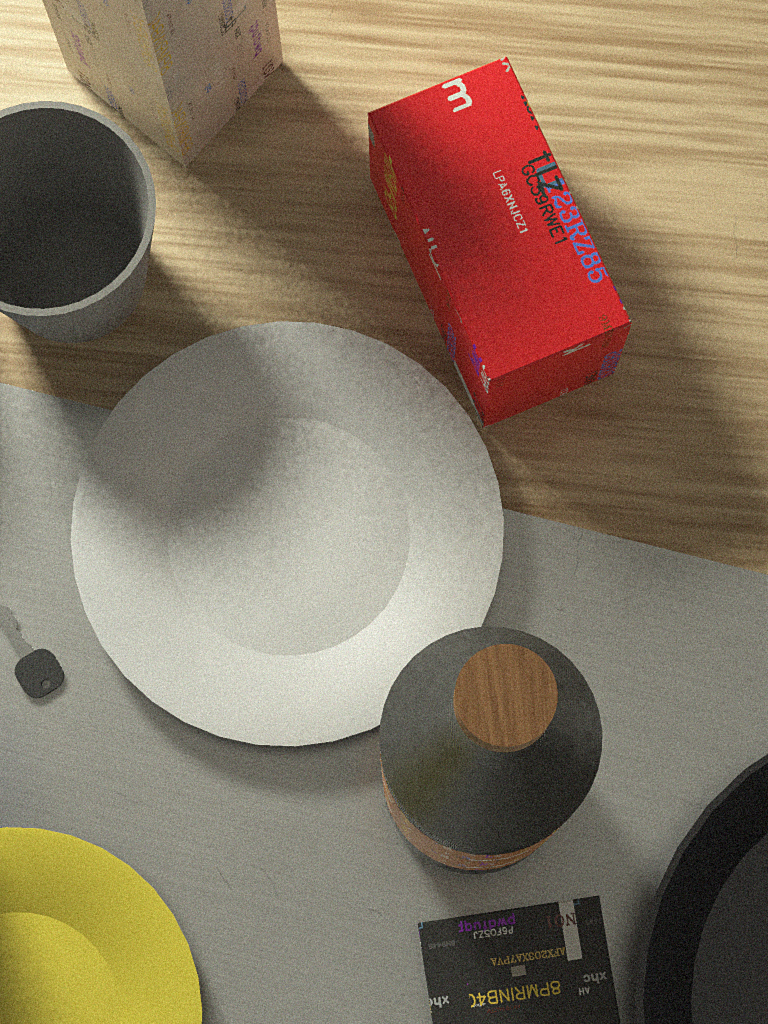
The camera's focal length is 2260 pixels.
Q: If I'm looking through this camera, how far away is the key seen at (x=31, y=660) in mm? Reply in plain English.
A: About 960 millimetres.
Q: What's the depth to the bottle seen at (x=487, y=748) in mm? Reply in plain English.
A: Depth: 668 millimetres.
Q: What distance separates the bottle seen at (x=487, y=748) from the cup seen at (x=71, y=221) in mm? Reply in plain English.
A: Somewhere around 421 millimetres.
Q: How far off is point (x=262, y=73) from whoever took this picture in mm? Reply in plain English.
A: Depth: 1005 millimetres.
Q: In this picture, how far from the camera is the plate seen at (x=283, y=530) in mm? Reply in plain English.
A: It's roughly 970 millimetres from the lens.
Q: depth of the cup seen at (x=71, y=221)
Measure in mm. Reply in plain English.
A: Somewhere near 999 millimetres.
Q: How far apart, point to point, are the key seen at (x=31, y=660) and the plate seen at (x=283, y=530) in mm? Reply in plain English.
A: Looks like 120 millimetres.
